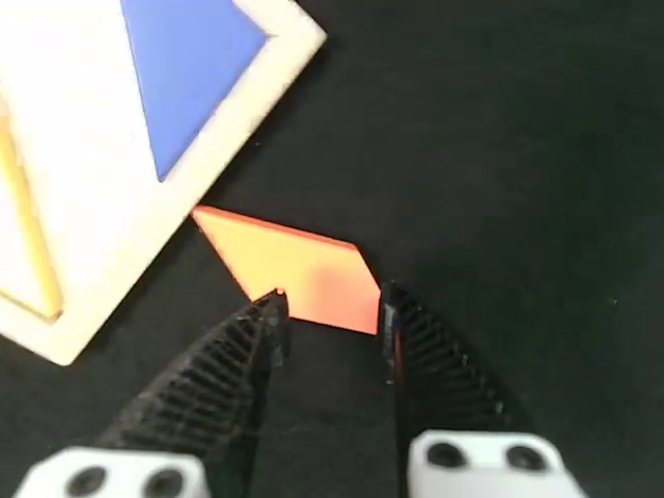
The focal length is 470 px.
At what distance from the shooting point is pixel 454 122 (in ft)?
0.46

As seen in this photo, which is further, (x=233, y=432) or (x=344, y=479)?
(x=344, y=479)

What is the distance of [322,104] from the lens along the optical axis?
0.13 meters

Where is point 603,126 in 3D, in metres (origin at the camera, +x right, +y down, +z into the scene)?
(0.085, -0.036, 0.146)

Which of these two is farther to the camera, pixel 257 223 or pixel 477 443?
pixel 257 223

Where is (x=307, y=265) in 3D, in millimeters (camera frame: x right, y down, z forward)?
(-6, 7, 142)

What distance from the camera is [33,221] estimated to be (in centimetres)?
13.2

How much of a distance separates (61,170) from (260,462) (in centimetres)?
11.7

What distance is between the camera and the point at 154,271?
14.2 centimetres

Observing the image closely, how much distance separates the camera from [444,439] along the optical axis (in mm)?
78

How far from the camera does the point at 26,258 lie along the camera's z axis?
0.442 feet

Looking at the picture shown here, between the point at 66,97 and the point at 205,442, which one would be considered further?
the point at 66,97

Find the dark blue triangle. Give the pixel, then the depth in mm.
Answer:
(187, 62), 123 mm

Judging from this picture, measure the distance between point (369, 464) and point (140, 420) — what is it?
115mm

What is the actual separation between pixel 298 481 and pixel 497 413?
0.368ft

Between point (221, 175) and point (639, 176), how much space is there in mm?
133

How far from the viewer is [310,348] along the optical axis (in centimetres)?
15.7

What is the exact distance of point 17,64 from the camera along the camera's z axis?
12.0cm
